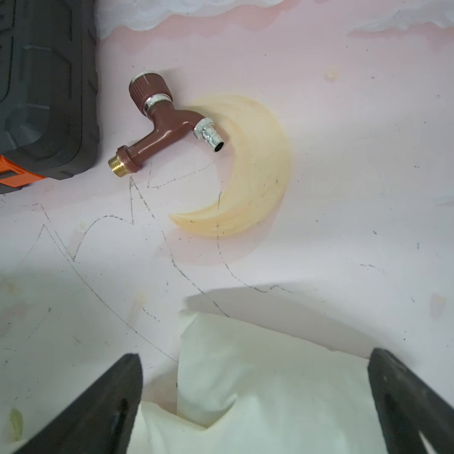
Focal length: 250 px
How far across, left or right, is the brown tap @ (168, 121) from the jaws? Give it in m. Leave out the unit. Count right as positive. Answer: -0.090
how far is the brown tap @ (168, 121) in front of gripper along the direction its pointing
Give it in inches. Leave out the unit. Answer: 8.4
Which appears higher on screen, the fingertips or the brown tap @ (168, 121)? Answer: the brown tap @ (168, 121)
